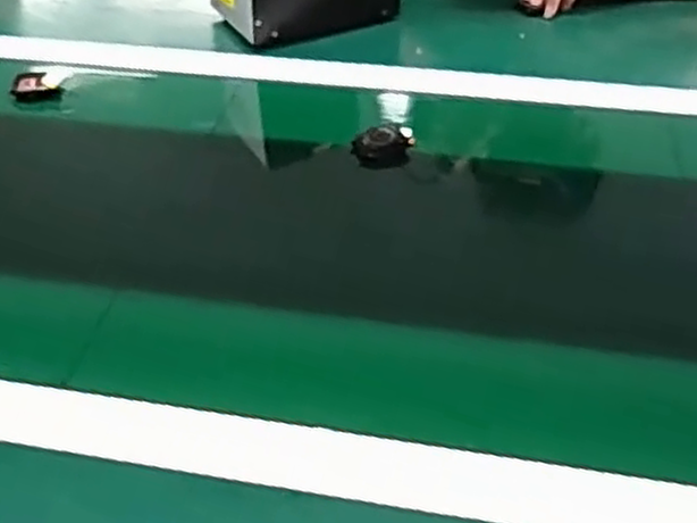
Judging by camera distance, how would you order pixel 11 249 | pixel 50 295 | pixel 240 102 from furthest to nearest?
pixel 11 249 > pixel 240 102 > pixel 50 295

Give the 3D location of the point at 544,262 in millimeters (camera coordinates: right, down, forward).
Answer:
(315, -5, 1364)

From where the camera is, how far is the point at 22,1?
3.856ft

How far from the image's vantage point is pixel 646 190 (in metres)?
1.20

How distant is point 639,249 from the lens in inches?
48.63

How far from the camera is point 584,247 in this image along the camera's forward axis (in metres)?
1.30

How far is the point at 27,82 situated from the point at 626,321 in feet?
3.04

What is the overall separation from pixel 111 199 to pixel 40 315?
0.71 meters

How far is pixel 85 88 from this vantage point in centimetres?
81.5

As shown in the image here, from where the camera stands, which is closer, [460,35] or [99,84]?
[99,84]

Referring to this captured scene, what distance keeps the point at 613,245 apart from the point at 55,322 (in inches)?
32.25

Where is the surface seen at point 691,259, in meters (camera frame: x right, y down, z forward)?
(0.479, -0.008, 1.185)

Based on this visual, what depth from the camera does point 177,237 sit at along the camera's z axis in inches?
60.71

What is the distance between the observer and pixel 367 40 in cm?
90.3

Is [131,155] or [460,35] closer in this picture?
[460,35]

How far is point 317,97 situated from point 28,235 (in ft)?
2.37

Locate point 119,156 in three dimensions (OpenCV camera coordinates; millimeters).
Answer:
(-411, -192, 1474)

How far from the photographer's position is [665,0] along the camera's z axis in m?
0.98

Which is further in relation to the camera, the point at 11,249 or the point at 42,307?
the point at 11,249

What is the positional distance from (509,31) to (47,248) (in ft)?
3.08

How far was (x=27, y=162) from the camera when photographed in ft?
4.64

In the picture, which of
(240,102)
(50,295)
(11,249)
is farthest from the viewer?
(11,249)

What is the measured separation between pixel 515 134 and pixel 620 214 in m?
0.25
